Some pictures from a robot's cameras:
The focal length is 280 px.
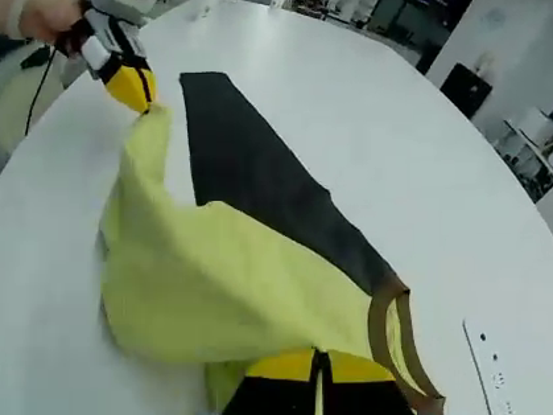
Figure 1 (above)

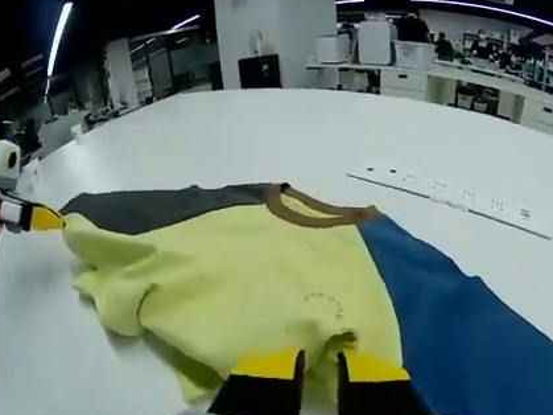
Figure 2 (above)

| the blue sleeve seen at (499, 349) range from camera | 0.132 metres |
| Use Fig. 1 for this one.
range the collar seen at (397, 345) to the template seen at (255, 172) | 0.222 metres |
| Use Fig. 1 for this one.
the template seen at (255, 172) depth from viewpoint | 0.300 metres |
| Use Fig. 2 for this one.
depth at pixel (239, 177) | 0.419 metres |
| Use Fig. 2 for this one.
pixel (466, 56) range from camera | 3.668 metres |
